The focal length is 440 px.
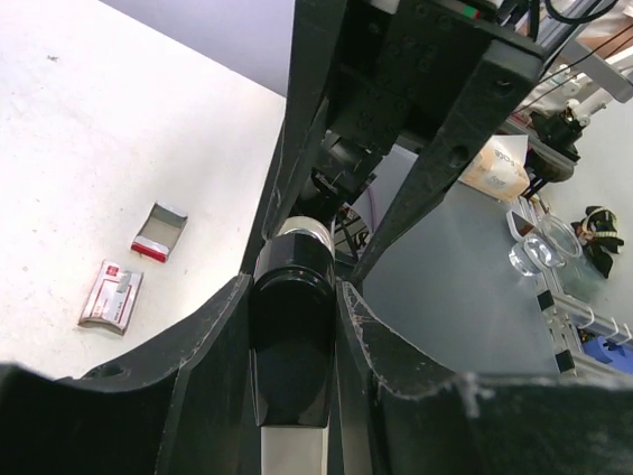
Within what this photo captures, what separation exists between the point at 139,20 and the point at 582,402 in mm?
857

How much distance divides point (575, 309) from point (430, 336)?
0.360 m

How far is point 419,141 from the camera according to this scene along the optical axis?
0.732ft

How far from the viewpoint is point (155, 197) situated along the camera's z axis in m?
0.513

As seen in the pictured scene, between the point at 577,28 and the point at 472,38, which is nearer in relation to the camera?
the point at 472,38

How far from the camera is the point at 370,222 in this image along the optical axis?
27.02 inches

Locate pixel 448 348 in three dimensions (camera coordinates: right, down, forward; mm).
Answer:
(182, 154, 609)

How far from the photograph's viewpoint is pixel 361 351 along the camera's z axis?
0.090m

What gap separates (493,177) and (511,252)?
15.2 cm

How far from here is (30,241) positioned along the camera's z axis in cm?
41.2

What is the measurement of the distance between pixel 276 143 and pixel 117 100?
0.233 m

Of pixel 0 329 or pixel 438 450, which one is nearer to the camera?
pixel 438 450

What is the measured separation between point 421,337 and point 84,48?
0.612 meters

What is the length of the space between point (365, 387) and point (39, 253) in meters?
0.462

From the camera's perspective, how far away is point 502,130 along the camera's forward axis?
121.2 centimetres

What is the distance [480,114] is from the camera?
0.176 m

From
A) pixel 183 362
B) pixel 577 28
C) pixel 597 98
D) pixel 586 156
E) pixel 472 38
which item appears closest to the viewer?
pixel 183 362

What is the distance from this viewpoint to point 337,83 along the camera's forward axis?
0.209 m

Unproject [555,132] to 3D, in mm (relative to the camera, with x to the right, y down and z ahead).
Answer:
(733, -322, 1360)

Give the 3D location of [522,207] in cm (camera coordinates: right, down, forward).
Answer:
(45.8, -6.6, 98.5)

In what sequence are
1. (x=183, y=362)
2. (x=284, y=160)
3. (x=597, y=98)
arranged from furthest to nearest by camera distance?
(x=597, y=98)
(x=284, y=160)
(x=183, y=362)

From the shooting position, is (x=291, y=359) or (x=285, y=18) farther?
(x=285, y=18)

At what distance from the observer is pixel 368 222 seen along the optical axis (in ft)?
2.241
